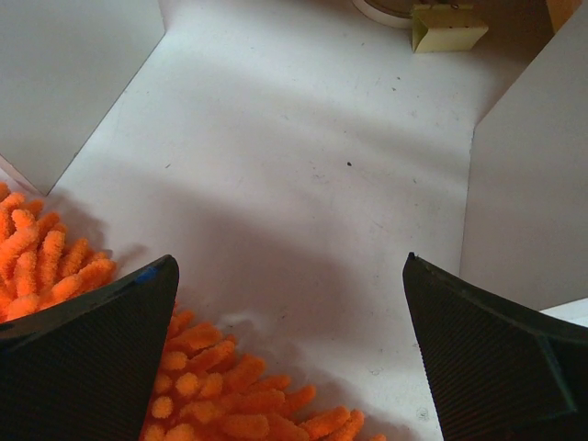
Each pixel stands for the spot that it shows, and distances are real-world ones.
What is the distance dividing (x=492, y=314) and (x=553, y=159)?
112 mm

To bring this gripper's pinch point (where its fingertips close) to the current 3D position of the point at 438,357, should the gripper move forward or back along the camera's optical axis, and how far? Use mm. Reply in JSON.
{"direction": "back", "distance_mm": 37}

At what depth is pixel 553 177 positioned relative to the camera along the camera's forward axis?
15.5 centimetres

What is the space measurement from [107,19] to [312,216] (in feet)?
0.525

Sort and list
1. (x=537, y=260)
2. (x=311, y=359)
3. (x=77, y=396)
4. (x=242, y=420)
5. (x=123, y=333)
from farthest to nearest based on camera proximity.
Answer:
1. (x=311, y=359)
2. (x=537, y=260)
3. (x=242, y=420)
4. (x=123, y=333)
5. (x=77, y=396)

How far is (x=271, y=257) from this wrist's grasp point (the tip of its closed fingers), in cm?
4.9

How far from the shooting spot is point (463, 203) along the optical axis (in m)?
0.227

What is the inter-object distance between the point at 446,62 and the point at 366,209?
0.510ft

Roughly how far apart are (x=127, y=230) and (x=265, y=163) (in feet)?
0.289

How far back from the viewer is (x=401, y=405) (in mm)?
172

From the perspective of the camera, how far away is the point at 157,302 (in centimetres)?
12.7

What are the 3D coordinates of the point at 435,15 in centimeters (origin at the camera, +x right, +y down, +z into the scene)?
(10.7, -15.6, 27.1)

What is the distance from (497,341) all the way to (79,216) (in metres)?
0.201

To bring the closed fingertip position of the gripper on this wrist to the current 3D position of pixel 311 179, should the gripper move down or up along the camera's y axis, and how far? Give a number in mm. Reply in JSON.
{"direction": "up", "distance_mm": 43}

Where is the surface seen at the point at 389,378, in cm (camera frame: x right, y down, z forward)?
(4.7, 7.8, 17.7)

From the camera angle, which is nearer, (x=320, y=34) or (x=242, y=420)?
(x=242, y=420)

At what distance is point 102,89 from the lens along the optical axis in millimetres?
213

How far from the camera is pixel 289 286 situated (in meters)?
0.191

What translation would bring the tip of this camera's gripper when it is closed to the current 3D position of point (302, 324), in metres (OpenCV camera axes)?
(0.006, 0.035, 0.034)

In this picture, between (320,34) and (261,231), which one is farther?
(320,34)

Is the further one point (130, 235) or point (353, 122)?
point (353, 122)

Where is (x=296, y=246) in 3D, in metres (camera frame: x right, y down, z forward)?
(0.001, 0.015, 0.202)

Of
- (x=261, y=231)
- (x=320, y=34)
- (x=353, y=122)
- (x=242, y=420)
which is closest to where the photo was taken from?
(x=242, y=420)

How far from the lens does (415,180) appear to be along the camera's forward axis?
230 mm

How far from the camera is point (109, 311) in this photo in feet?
0.310

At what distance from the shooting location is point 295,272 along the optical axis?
19.5 cm

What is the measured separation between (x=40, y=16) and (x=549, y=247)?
0.238 metres
